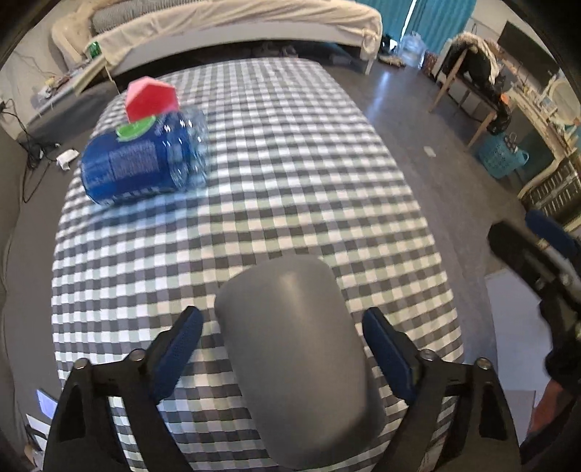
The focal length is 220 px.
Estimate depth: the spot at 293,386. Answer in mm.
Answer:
78
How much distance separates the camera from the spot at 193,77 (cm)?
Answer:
26.5
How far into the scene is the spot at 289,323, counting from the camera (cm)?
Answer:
8.8
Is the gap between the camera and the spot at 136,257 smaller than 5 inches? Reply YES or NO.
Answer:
NO.
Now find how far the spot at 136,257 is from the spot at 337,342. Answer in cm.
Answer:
16.4
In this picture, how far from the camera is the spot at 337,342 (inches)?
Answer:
3.4
